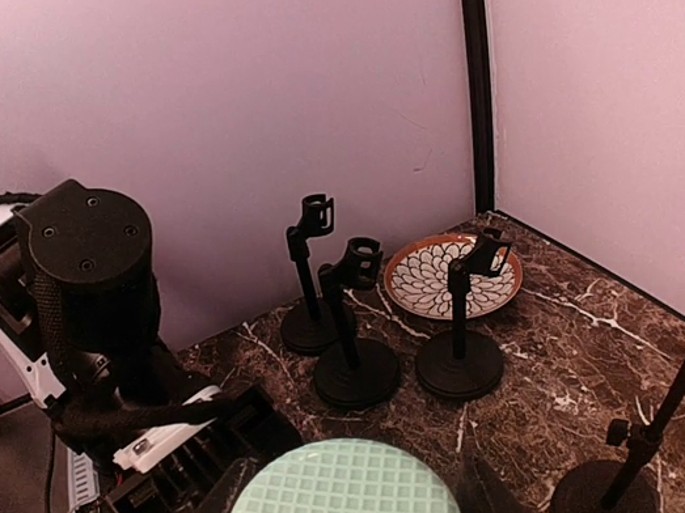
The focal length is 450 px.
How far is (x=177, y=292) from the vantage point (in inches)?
26.31

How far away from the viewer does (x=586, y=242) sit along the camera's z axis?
2.236 ft

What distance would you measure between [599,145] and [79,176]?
745 mm

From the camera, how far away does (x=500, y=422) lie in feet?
1.526

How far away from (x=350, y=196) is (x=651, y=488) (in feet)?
2.001

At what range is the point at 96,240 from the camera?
0.173 m

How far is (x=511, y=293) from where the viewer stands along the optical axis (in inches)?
23.19

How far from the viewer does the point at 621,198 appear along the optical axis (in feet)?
1.914

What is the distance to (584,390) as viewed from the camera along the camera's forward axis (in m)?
0.469

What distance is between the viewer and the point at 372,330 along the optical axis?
24.82 inches

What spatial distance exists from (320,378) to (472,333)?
20.6 centimetres

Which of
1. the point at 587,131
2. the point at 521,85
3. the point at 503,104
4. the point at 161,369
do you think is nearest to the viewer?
the point at 161,369

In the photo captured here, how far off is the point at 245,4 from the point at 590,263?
0.664 m

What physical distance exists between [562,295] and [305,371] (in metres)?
0.389

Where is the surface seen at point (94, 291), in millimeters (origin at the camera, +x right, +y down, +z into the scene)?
(-100, 14, 163)

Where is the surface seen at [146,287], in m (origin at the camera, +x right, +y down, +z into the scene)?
(-0.088, 0.014, 0.189)

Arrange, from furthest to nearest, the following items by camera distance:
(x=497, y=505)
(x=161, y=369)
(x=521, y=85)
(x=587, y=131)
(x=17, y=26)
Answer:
(x=521, y=85), (x=587, y=131), (x=17, y=26), (x=161, y=369), (x=497, y=505)

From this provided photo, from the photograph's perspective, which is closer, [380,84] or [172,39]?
[172,39]

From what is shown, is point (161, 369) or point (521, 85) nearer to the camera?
point (161, 369)

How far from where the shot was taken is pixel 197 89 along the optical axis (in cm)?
56.0

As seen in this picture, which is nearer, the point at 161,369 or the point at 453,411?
the point at 161,369

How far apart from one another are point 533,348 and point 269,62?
0.532m

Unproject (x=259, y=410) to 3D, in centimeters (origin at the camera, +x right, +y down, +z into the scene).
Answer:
(-4.1, 7.6, 21.1)
